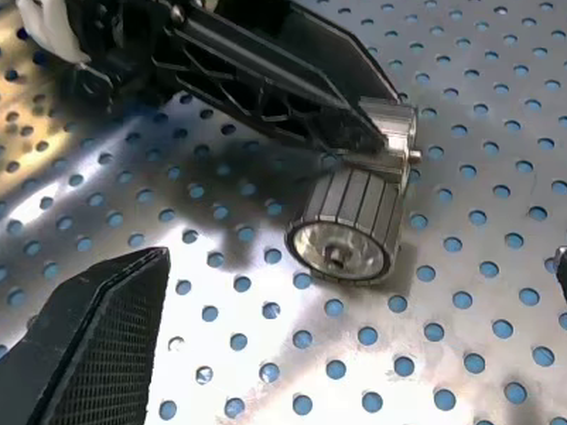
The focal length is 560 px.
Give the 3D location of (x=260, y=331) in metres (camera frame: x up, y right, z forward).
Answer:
(-0.039, -0.007, 0.185)

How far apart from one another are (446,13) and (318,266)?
15.0 centimetres

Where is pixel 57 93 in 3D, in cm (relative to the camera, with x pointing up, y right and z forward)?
(5.5, -10.5, 26.2)

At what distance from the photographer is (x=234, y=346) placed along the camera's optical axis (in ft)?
0.60

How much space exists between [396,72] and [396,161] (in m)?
0.09

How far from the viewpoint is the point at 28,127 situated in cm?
25.4

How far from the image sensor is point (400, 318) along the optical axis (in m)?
0.18

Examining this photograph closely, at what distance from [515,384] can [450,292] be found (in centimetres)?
3.4

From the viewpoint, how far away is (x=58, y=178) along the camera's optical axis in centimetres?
23.3

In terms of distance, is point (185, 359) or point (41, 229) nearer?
point (185, 359)

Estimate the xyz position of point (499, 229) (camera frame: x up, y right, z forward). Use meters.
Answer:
(-0.006, 0.075, 0.192)

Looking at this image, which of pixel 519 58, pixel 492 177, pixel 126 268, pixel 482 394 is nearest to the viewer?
pixel 126 268

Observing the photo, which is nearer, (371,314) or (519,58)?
(371,314)

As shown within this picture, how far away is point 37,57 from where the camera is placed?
10.38 inches

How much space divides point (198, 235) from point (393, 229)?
0.08m

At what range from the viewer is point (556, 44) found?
0.781 ft

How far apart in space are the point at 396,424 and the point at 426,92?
13.5 cm

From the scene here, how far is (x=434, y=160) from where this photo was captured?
212 mm

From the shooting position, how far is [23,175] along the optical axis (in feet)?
0.78

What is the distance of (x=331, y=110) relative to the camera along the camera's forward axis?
0.16 metres

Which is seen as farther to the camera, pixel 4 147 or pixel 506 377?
pixel 4 147

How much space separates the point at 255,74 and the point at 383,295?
83 millimetres

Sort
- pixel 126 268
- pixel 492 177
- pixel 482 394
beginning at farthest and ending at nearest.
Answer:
pixel 492 177 → pixel 482 394 → pixel 126 268
